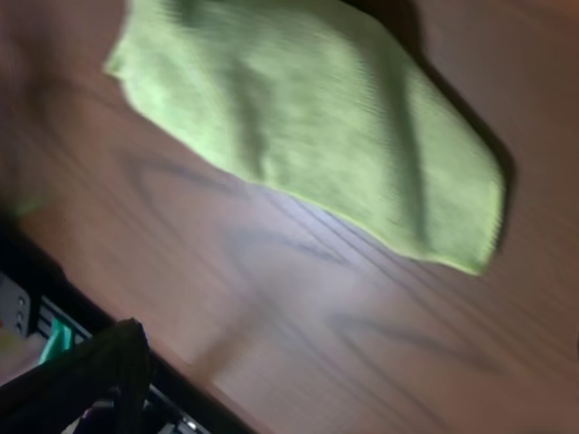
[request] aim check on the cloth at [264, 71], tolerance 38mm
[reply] no
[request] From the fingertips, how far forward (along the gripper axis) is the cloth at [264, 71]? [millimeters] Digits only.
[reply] 143
